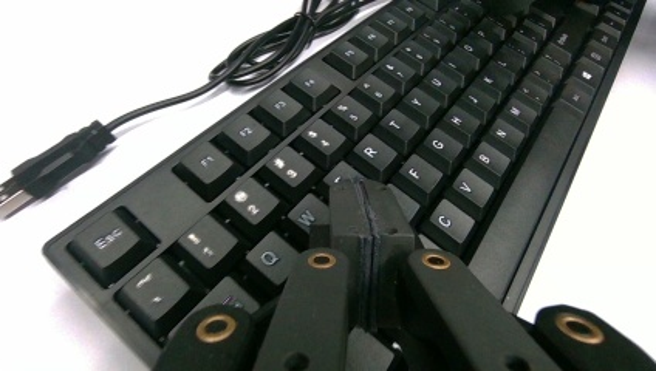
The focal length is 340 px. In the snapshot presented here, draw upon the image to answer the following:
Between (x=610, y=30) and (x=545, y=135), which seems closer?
(x=545, y=135)

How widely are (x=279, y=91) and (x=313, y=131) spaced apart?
0.077 ft

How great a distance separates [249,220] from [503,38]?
0.18 m

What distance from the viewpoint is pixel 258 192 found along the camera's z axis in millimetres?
115

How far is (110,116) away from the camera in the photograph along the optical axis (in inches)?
5.80

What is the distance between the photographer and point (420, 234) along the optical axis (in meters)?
0.12

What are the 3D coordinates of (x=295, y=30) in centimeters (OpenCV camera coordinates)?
(-1.8, -8.3, 17.8)

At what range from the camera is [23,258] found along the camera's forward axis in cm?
11.2

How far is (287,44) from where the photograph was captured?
17.2cm

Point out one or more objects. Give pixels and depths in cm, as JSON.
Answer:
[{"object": "keyboard", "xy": [402, 132], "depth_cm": 13.9}]

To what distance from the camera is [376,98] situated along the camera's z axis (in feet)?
0.48

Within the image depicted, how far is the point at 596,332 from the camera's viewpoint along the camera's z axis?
0.165ft

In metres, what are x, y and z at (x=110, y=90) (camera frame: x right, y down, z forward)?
(-0.101, -0.044, 0.155)

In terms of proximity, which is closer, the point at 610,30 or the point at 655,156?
the point at 655,156

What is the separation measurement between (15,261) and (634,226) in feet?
0.82

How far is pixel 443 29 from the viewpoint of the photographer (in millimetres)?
183

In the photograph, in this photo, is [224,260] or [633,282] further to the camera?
[633,282]

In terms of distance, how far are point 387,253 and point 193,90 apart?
0.12 m
